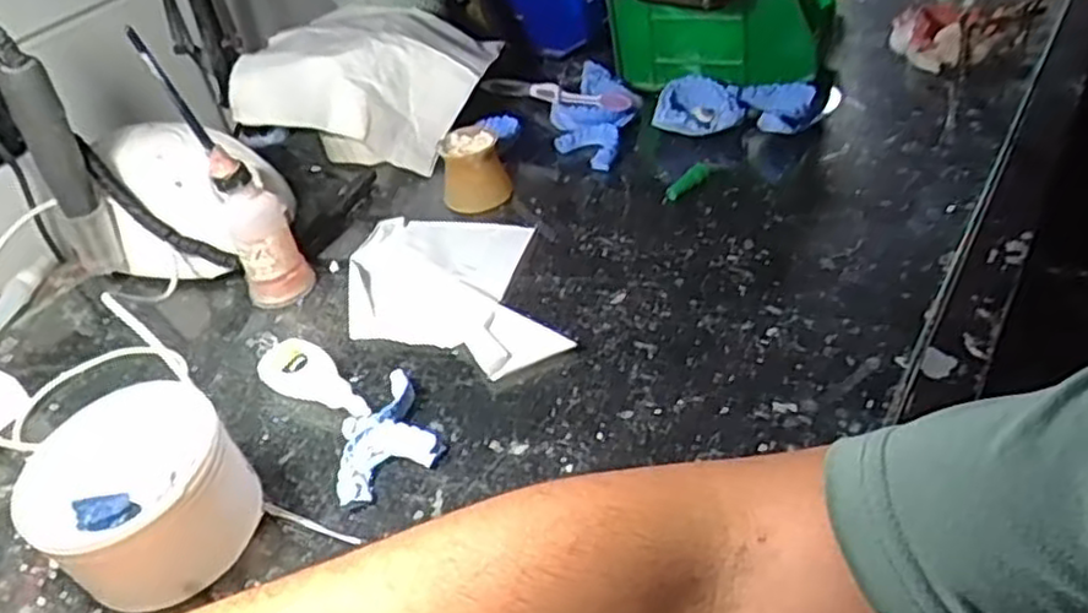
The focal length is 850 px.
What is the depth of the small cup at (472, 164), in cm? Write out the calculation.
Opposite edges: (477, 124), (477, 214)
Physical span ~ 6.6 cm
Span in the image = 214 - 124 = 90 px
Depth = focal length * physical span / span in the image = 850 * 6.6 / 90 = 62.3 cm
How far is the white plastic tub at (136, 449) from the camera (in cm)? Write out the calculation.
Opposite edges: (38, 390), (237, 561)
Physical span ~ 12.7 cm
Span in the image = sqrt((237 - 38)**2 + (561 - 390)**2) = 262 px
Depth = focal length * physical span / span in the image = 850 * 12.7 / 262 = 41.2 cm
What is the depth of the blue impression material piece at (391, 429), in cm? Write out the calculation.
Opposite edges: (337, 500), (443, 439)
Physical span ~ 6.5 cm
Span in the image = sqrt((443 - 337)**2 + (500 - 439)**2) = 122 px
Depth = focal length * physical span / span in the image = 850 * 6.5 / 122 = 45.3 cm
